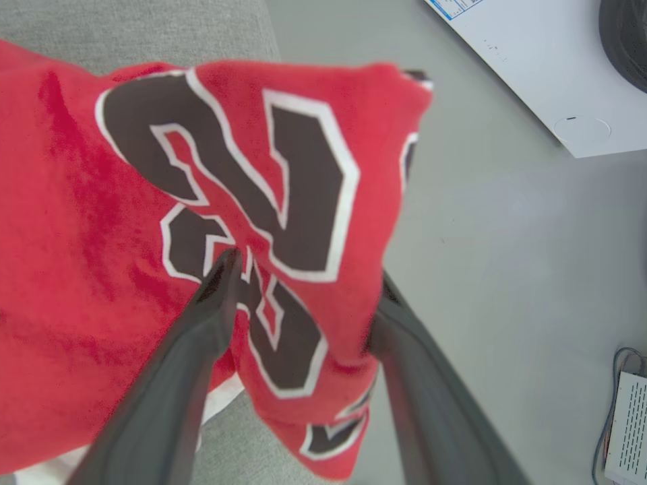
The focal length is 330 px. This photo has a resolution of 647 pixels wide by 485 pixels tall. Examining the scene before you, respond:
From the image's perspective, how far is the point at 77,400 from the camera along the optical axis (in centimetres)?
12.4

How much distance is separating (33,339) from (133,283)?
1.65 inches

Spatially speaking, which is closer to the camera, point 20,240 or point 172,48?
point 20,240

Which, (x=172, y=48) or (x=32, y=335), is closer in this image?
(x=32, y=335)

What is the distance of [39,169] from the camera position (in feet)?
0.382

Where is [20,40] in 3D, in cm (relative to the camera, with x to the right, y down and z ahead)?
(-11.6, -7.8, 11.1)

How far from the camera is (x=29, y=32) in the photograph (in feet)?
0.365

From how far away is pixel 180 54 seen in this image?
0.471 ft

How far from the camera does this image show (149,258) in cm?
13.5

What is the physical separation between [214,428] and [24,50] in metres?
0.182

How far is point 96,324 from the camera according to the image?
5.03 inches

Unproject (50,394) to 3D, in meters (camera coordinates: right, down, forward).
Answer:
(-0.109, 0.061, 0.120)

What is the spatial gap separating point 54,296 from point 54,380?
3.4 centimetres

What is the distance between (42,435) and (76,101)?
13.4 centimetres

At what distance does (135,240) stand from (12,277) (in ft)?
0.151

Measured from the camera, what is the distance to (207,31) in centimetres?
15.1

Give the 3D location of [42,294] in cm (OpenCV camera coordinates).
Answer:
(-11.1, 2.1, 11.9)

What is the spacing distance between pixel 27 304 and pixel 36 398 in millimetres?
38

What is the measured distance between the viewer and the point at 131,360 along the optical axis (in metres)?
0.134

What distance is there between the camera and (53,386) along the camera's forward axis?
4.74 inches
